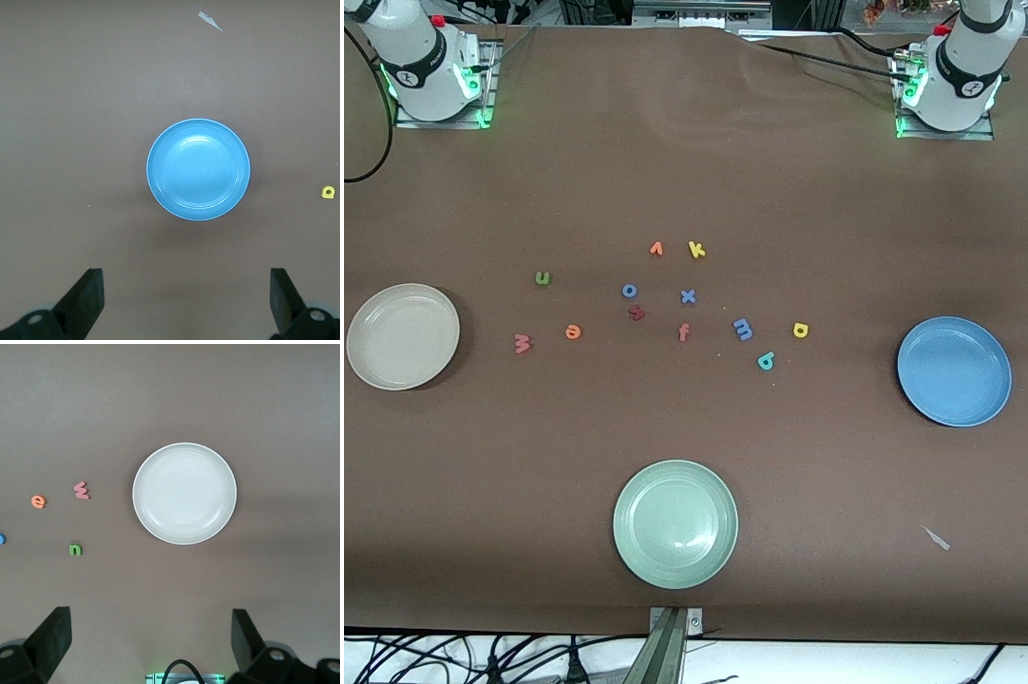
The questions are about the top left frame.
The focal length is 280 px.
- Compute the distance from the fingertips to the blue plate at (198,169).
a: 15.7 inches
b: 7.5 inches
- a
